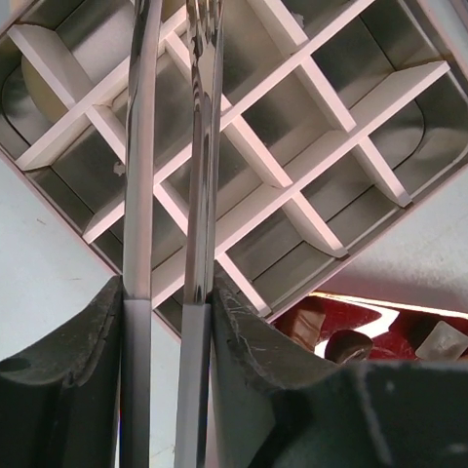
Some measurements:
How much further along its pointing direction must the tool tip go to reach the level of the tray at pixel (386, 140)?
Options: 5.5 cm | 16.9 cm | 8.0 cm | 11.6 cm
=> 11.6 cm
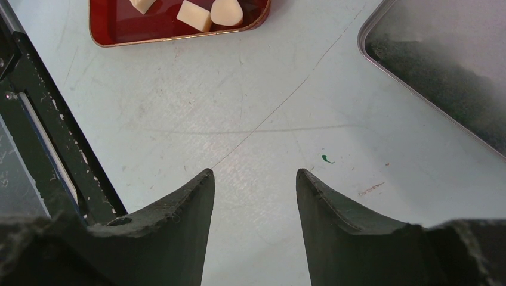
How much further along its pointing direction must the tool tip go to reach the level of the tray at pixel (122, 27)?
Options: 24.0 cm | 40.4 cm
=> 24.0 cm
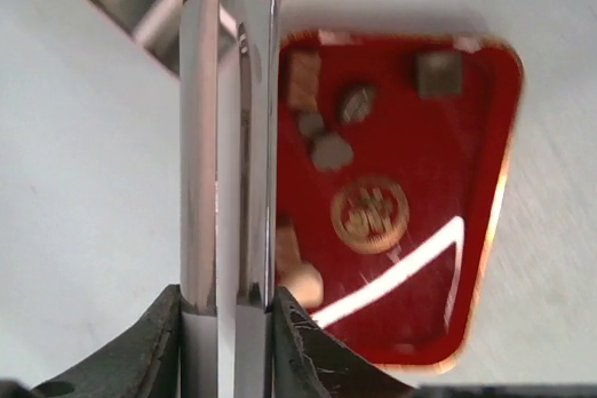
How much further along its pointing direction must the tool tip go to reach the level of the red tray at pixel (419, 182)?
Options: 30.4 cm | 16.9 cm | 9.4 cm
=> 16.9 cm
